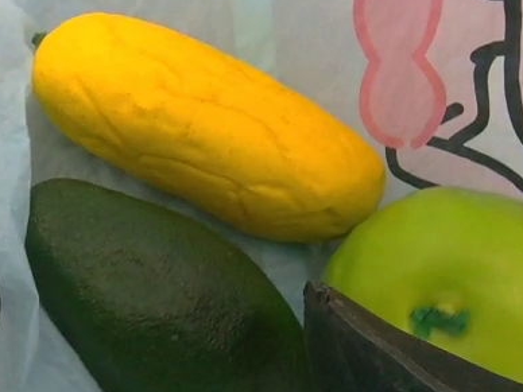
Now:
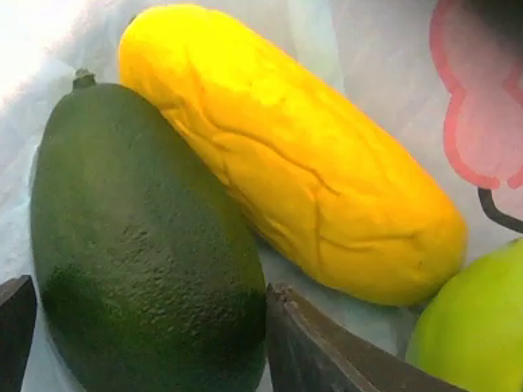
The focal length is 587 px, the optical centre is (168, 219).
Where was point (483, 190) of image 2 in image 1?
[389, 149]
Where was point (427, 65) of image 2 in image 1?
[348, 39]
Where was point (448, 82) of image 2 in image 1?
[364, 56]
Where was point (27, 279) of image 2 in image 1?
on the gripper
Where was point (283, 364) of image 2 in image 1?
on the gripper
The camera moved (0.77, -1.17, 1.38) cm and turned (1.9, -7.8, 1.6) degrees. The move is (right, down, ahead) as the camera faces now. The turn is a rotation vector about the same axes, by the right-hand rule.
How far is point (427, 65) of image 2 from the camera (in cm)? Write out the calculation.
In image 1: (348, 39)
Lens distortion: small
Corrected for the turn = (348, 39) rotated by (-1.9, 7.8, -1.6) degrees = (432, 45)
Disparity in y = 45 − 65 = -20 px
Pixels from centre = 45 − 219 = -174 px
Depth = (focal length × move down − pixels from centre × move ahead) / disparity = (587 × (-1.17) − (-174) × 1.38) / (-20) = (-686.79 − (-240.12)) / (-20) = -446.67 / (-20) = 22.3 cm
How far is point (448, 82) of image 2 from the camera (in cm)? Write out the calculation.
In image 1: (364, 56)
Lens distortion: small
Corrected for the turn = (364, 56) rotated by (-1.9, 7.8, -1.6) degrees = (451, 61)
Disparity in y = 61 − 82 = -21 px
Pixels from centre = 61 − 219 = -158 px
Depth = (focal length × move down − pixels from centre × move ahead) / disparity = (587 × (-1.17) − (-158) × 1.38) / (-21) = (-686.79 − (-218.04)) / (-21) = -468.75 / (-21) = 22.3 cm
